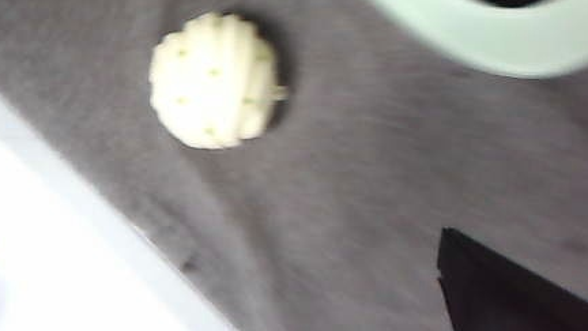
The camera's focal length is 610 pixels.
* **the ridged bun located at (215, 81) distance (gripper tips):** 0.130m
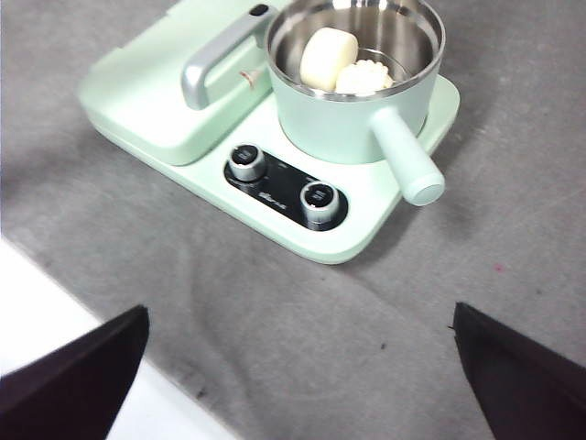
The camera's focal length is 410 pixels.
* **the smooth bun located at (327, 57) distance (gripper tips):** 0.318m
